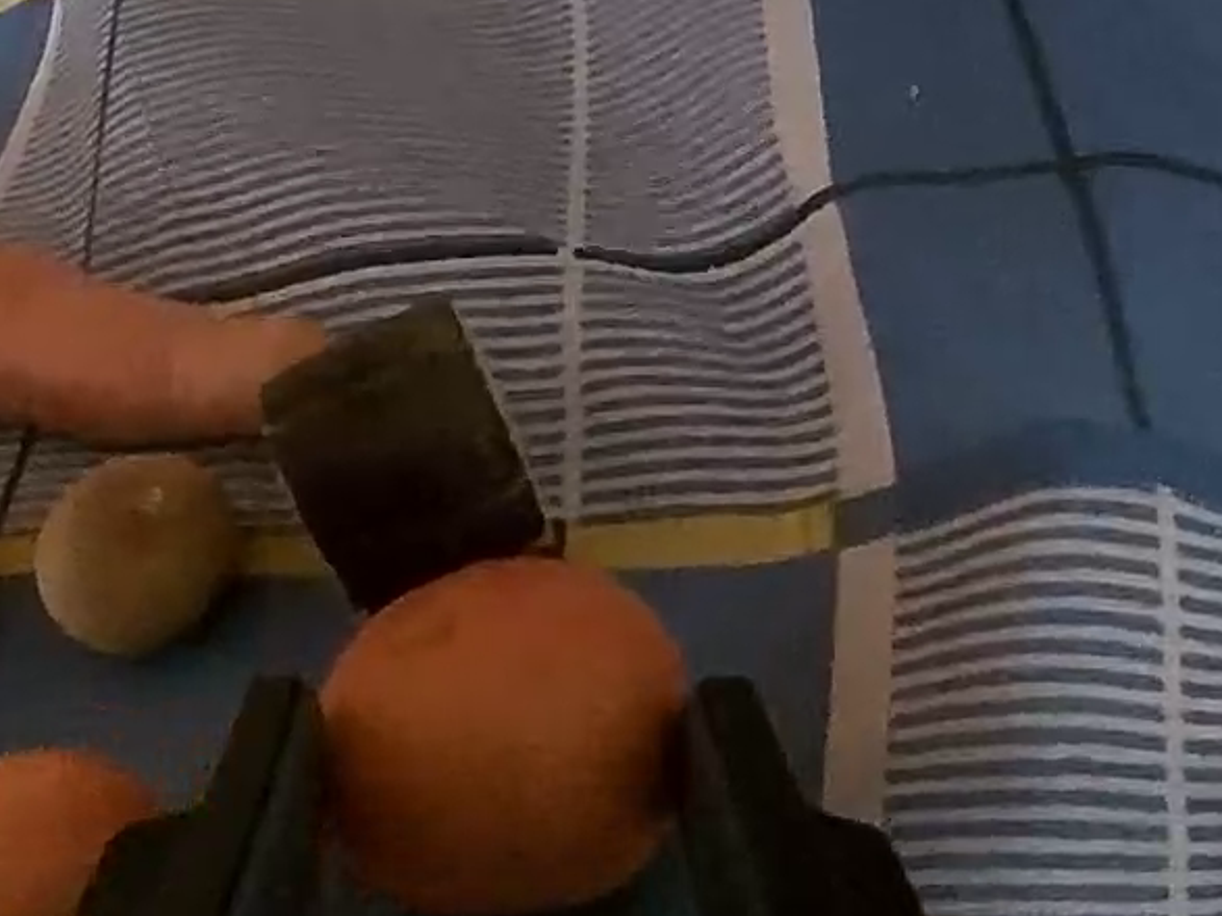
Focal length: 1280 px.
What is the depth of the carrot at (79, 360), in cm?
20.3
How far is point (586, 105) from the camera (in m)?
0.208
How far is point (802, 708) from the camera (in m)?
0.135
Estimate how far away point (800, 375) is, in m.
0.161
